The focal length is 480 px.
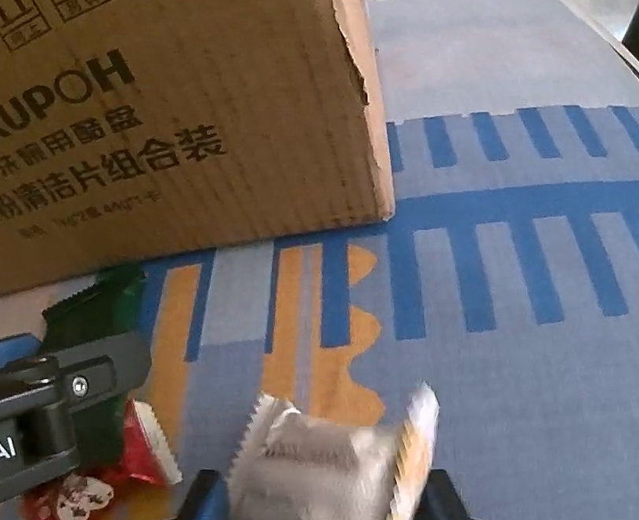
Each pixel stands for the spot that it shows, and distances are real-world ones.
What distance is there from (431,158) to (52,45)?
14.9cm

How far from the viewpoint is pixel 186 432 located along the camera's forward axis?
14.5 cm

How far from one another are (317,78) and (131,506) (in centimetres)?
14.0

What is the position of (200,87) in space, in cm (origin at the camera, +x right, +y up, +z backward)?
(-3.3, 5.0, -12.9)

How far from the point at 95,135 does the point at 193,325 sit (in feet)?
0.252

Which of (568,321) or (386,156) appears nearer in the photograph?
(568,321)

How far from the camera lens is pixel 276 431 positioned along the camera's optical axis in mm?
112

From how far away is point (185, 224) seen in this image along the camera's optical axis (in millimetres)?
177

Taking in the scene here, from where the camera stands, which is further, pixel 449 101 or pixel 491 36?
pixel 491 36

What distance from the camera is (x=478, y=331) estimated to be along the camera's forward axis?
14.3 centimetres

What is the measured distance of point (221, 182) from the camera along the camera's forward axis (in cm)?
15.9

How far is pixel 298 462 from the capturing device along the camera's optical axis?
0.105 meters

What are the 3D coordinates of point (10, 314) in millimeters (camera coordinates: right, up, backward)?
(-156, -20, -208)

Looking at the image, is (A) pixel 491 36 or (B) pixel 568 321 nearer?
(B) pixel 568 321

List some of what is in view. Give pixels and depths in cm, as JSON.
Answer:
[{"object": "box", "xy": [157, 110], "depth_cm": 13.5}, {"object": "white packet", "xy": [316, 487], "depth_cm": 9.8}]

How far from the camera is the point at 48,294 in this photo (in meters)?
0.207

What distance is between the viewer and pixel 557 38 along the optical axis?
251 mm

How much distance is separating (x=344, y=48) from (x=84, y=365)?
10.7cm
